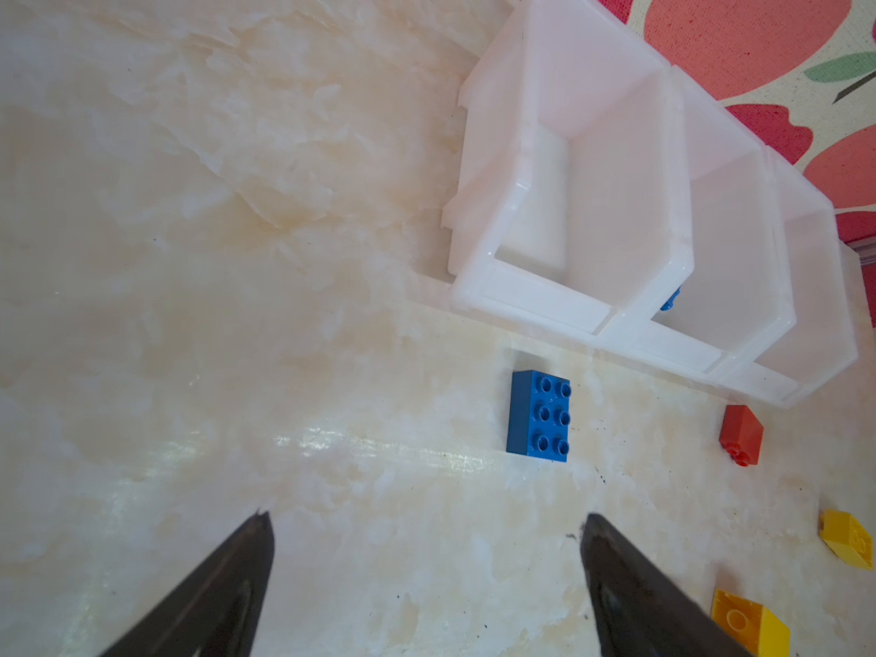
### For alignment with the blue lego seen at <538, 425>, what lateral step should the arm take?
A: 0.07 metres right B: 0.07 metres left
A: 0.07 metres right

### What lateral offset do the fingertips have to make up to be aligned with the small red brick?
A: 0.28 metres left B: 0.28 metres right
B: 0.28 metres right

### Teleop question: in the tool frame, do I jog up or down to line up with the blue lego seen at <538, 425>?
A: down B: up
A: down

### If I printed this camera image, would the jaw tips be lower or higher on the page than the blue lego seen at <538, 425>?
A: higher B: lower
B: lower

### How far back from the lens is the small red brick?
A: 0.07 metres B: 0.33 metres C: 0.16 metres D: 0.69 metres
B: 0.33 metres

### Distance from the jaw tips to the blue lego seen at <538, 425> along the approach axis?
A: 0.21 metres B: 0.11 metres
B: 0.11 metres

